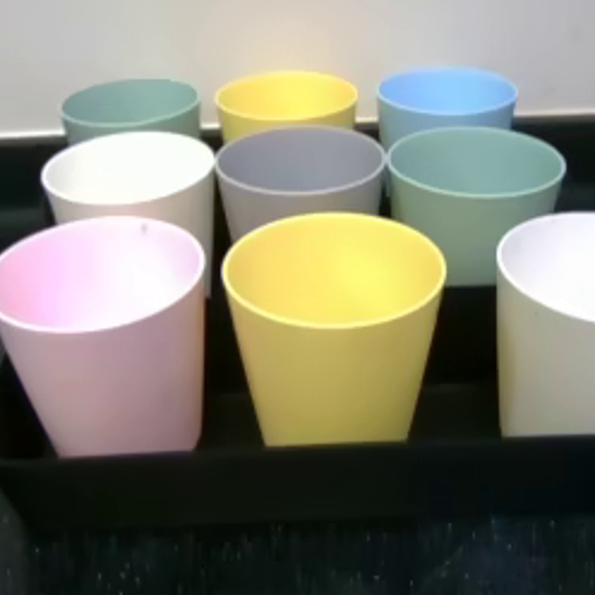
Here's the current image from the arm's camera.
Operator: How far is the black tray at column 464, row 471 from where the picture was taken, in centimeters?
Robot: I'd say 26.6 centimetres.
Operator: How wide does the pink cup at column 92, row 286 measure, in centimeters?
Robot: 6.5 centimetres wide.
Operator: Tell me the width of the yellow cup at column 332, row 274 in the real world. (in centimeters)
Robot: About 6.4 centimetres across.
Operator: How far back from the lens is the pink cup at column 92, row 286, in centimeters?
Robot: The camera is 29.6 centimetres from the pink cup at column 92, row 286.
